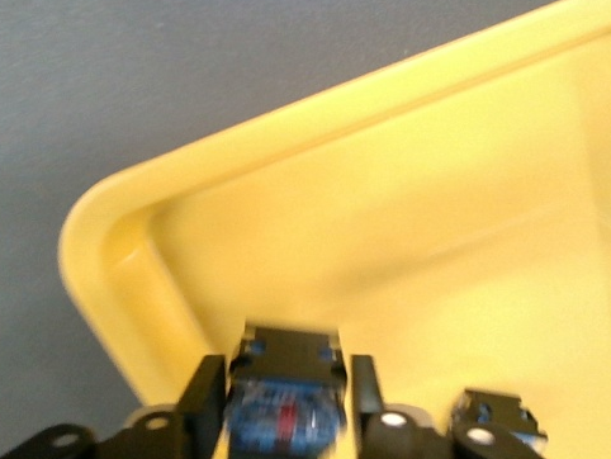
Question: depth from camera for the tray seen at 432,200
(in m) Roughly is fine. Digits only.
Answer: 0.21

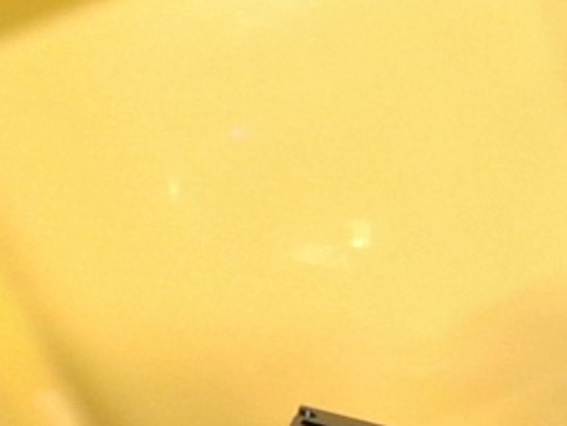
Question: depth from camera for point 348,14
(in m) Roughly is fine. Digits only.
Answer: 0.24

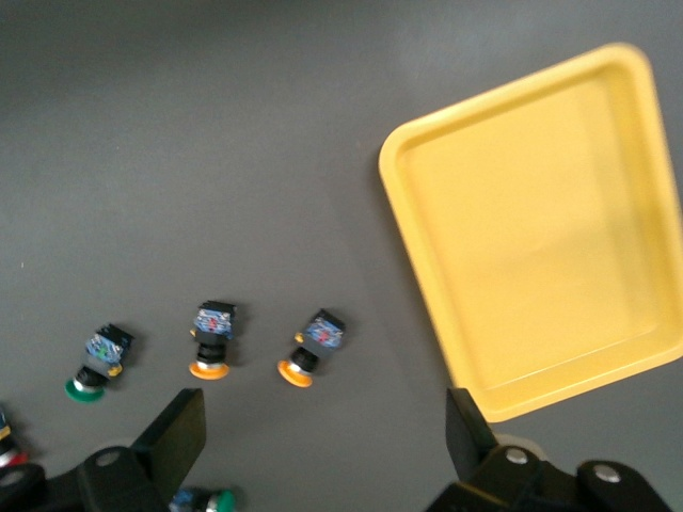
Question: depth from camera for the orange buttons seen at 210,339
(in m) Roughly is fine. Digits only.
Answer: 0.43

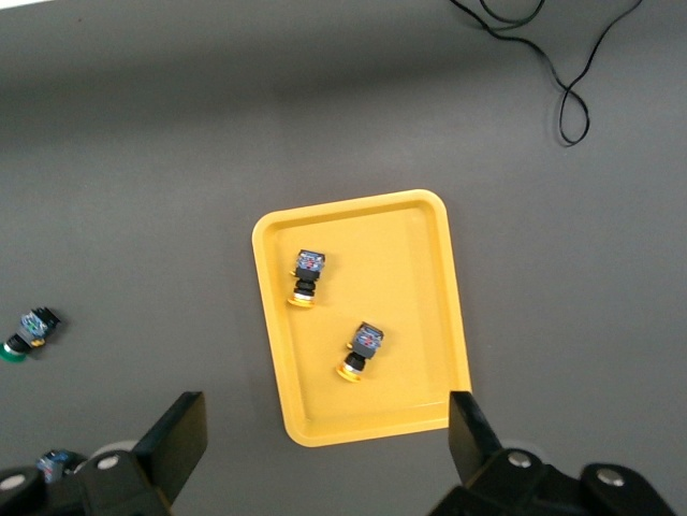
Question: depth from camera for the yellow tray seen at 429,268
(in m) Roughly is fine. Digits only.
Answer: 0.59

